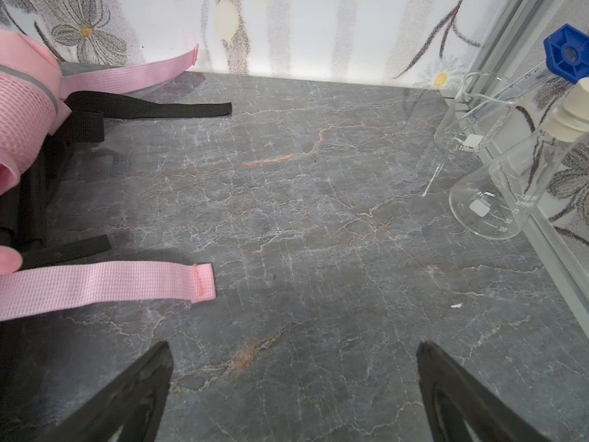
As the crow flies, point (452, 365) to the stoppered flask at (496, 199) is 236 millimeters.
Taking depth into account, point (481, 291) and point (505, 359) are 45 millimeters apart.
The estimated distance from point (317, 228) to point (210, 243) is 93 millimeters.
The camera sees the stoppered flask at (496, 199) at a depth of 252 millimeters.
Relative to the camera, point (210, 243) sits at a depth of 209 millimeters.
As the crow flies, point (349, 193) to point (399, 222) is 53 millimeters.
Of point (399, 222) and point (505, 359), the one farther from the camera is point (399, 222).
In this image, the depth of point (452, 365) is roughly 82 millimeters.
